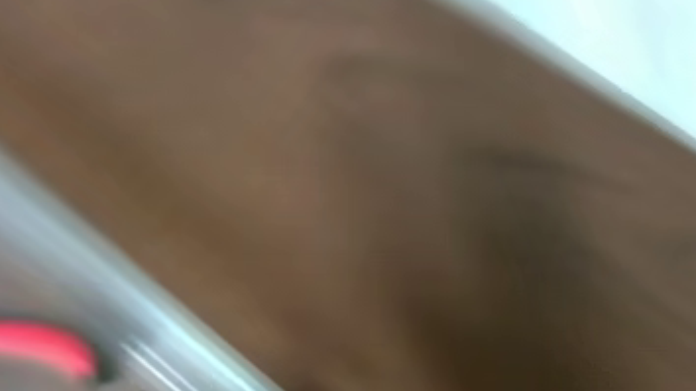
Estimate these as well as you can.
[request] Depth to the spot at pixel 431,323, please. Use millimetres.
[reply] 339 millimetres
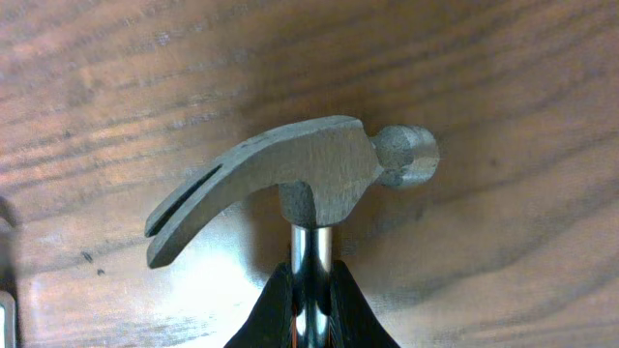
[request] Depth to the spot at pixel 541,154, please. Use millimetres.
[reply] 88 millimetres
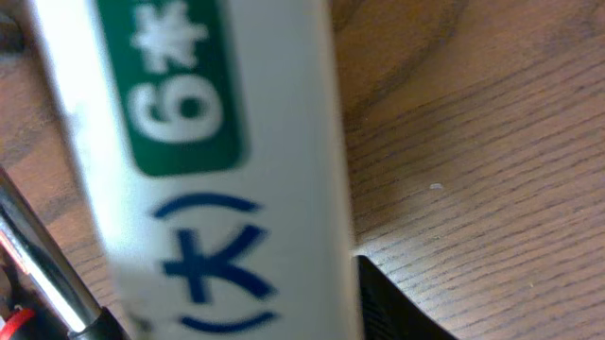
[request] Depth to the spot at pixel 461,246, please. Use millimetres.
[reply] 102 millimetres
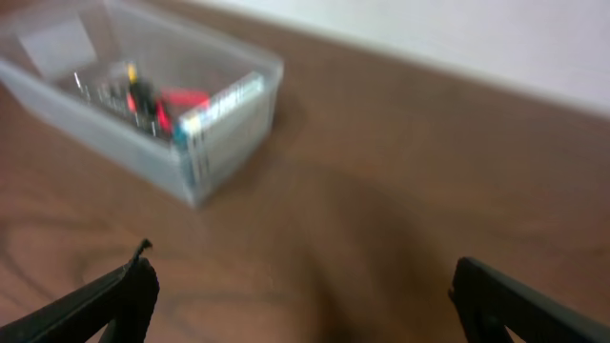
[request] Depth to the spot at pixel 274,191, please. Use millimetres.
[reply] 370 millimetres
